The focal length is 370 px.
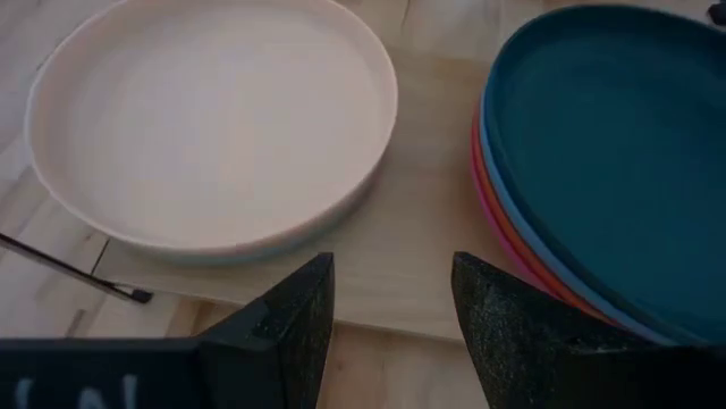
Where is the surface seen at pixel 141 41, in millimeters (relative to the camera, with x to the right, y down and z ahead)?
(-133, -99, 216)

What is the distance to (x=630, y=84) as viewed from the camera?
0.225m

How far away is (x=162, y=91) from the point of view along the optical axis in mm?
213

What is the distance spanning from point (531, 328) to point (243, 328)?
0.167 ft

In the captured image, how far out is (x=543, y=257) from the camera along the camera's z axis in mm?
148

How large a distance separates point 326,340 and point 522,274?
0.419 ft

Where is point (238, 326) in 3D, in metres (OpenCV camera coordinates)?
(-0.022, 0.020, 0.063)

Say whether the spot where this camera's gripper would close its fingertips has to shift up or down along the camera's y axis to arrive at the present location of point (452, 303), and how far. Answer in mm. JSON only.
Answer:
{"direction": "down", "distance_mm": 28}

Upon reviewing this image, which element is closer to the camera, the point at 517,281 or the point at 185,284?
the point at 517,281

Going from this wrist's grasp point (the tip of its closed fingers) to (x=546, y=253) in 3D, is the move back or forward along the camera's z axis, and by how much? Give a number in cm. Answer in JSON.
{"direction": "forward", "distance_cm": 3.6}

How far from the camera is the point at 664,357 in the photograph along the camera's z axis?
0.041 metres

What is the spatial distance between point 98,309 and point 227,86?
149 millimetres

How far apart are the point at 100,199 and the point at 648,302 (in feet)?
0.811

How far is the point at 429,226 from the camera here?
0.201 meters

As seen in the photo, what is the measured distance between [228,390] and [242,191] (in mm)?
166

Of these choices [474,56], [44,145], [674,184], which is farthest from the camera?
[474,56]

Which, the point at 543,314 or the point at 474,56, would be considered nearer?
the point at 543,314

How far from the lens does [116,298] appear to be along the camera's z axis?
210mm

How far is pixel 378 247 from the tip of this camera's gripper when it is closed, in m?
0.083

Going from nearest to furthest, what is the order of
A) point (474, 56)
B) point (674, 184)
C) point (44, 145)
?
point (44, 145) → point (674, 184) → point (474, 56)

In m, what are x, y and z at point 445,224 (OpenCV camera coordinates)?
(0.044, 0.009, 0.202)

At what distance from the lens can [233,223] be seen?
0.604ft

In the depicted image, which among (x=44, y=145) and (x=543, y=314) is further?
(x=44, y=145)

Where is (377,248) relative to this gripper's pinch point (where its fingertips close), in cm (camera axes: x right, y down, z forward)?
(-0.4, 0.2, 8.3)

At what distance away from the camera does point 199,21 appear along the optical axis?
9.48 inches

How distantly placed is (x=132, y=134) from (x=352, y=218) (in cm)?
12.7

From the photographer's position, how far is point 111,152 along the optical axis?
0.617 feet
